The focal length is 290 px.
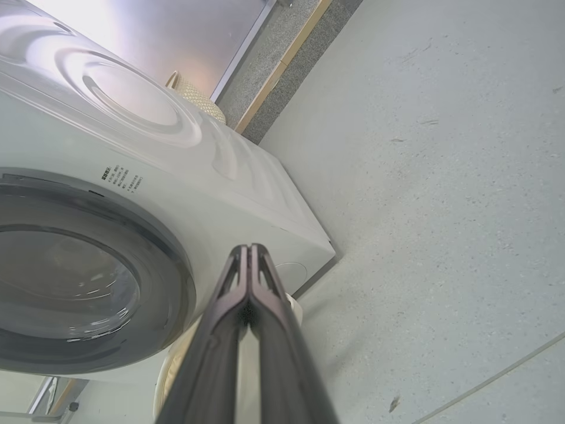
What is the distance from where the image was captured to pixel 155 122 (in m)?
0.49

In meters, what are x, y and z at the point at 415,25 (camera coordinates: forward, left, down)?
(0.776, -0.345, -0.485)

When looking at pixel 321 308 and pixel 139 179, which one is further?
pixel 321 308

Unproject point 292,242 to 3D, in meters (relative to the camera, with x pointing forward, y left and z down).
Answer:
(0.573, -0.018, 0.060)

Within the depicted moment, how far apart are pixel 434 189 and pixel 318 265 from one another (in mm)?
269

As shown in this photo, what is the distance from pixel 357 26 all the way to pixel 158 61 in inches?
30.50

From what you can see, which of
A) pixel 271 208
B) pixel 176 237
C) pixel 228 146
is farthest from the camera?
pixel 228 146

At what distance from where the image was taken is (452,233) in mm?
514

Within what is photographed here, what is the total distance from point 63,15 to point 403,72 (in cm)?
115.1

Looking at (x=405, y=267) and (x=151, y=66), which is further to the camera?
(x=151, y=66)

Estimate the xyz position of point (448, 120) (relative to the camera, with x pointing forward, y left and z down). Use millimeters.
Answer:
(606, -326, -181)

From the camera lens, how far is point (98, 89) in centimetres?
42.2

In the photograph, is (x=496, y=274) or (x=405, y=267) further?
(x=405, y=267)

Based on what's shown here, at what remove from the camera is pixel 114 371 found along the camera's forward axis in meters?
0.67

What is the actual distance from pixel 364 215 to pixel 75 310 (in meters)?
0.66

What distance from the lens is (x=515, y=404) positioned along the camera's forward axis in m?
0.37

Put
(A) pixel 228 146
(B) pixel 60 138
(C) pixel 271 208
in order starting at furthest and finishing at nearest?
(A) pixel 228 146 > (C) pixel 271 208 > (B) pixel 60 138

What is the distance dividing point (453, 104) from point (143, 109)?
0.60 m

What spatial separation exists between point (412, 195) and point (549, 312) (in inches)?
10.89

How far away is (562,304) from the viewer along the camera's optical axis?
380mm

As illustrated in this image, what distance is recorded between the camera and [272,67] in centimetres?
105.1

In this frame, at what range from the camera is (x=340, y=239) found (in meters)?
0.68

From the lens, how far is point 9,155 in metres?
0.32
